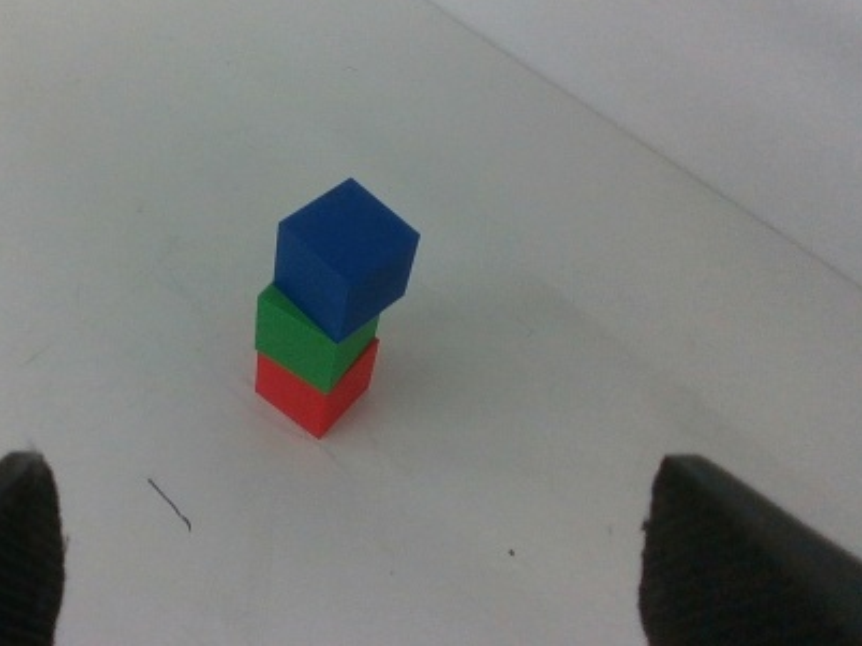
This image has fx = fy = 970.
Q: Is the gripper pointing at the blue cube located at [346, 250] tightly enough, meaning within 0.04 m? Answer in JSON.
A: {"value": false}
